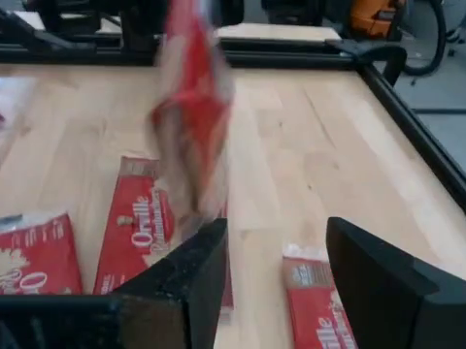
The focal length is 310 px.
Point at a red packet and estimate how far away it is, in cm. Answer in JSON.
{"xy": [140, 223], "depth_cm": 27.6}
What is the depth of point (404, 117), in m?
0.44
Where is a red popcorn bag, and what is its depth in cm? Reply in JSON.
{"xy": [6, 256], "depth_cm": 24.2}
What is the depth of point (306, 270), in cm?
27.0
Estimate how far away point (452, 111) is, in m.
2.11
